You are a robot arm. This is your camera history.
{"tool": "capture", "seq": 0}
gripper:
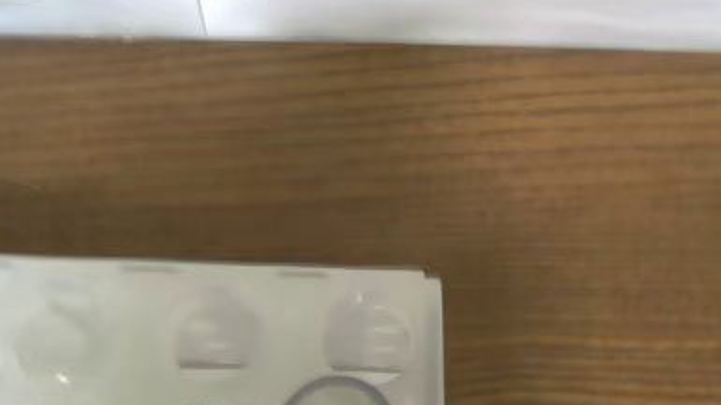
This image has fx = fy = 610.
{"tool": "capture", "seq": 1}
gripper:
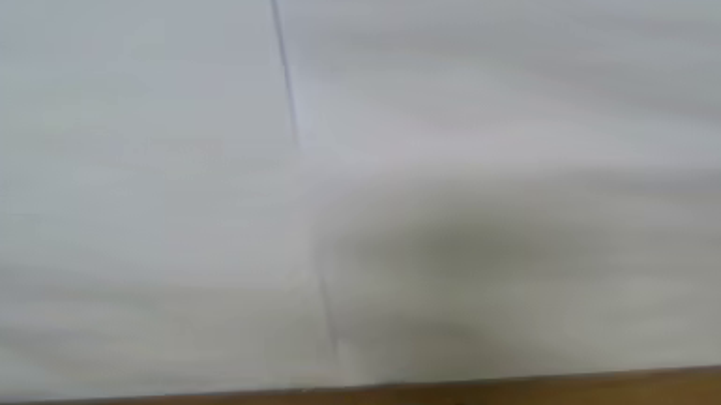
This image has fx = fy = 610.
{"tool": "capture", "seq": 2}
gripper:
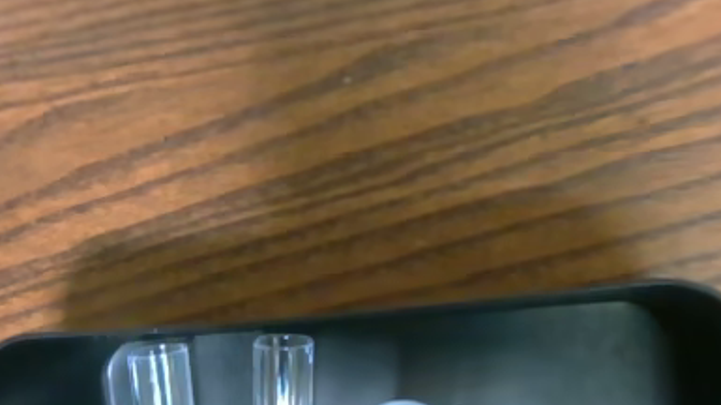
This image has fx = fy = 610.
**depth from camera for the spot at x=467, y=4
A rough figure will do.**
Maybe 17 cm.

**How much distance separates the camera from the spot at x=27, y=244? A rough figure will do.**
It's about 20 cm away.

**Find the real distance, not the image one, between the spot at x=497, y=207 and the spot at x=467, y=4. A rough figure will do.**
6 cm

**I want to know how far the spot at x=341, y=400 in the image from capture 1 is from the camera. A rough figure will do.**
The depth is 49 cm.

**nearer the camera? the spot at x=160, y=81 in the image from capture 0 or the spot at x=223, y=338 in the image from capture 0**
The spot at x=223, y=338 in the image from capture 0 is nearer.

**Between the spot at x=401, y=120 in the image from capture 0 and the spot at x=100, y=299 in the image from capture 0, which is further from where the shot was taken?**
That would be the spot at x=401, y=120 in the image from capture 0.

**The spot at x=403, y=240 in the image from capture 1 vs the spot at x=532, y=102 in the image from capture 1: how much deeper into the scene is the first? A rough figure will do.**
by 7 cm

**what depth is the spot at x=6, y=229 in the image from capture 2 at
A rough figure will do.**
Somewhere near 20 cm.

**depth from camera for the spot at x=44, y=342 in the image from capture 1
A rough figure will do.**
That's 47 cm.

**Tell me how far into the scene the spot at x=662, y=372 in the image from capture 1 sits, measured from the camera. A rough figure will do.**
Close to 47 cm.

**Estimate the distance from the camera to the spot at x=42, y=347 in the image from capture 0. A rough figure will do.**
12 cm or so.

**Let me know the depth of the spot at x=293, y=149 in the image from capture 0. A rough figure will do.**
The spot at x=293, y=149 in the image from capture 0 sits about 25 cm away.

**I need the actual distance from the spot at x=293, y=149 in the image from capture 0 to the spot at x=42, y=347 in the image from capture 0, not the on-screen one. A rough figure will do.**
Best guess: 14 cm.

